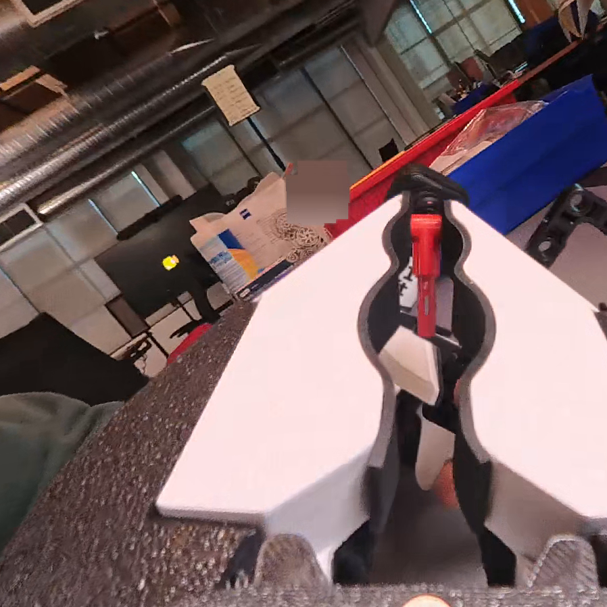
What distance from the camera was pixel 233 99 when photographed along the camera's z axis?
354.2 centimetres

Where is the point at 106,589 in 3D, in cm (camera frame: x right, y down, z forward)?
(-1.8, 2.9, 6.6)

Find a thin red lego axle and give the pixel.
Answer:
(422, 261)

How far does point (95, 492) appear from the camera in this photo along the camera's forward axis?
7.5cm

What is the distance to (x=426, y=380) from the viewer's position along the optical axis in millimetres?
168

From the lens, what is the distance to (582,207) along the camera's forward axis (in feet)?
0.437

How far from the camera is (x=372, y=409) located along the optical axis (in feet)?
0.254

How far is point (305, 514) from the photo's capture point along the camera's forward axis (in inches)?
2.74

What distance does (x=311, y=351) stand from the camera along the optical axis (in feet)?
0.291

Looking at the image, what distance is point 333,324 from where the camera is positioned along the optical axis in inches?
3.67
